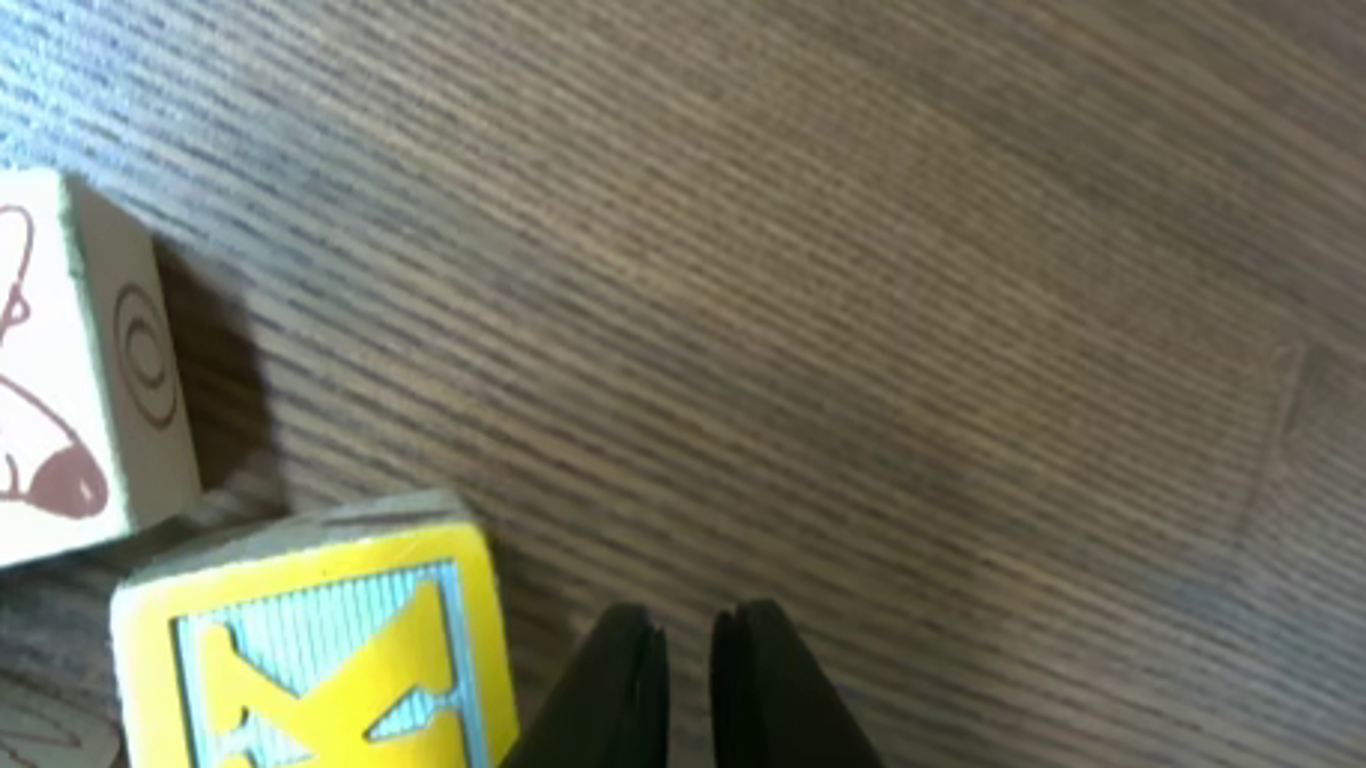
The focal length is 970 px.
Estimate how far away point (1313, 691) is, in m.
0.150
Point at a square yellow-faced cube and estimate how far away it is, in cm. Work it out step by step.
Location: (315, 664)
Endpoints: (126, 710), (504, 654)
Size in pixels = √((504 − 126)² + (710 − 654)²) = 382 px
Physical size ≈ 3.0 cm
Depth = focal length × physical size ÷ size in pixels = 970 × 3.0 ÷ 382 = 7.6 cm
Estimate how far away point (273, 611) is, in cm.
7.9
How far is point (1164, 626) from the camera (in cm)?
14.3
